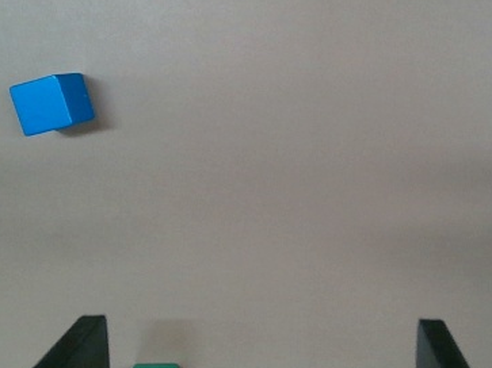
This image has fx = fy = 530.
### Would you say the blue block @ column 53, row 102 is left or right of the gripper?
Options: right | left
left

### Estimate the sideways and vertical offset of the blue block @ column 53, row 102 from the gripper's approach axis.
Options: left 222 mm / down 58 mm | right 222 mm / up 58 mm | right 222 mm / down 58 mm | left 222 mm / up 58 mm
left 222 mm / up 58 mm

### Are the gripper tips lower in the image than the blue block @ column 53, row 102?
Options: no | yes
yes

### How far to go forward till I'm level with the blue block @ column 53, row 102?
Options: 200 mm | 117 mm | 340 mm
340 mm

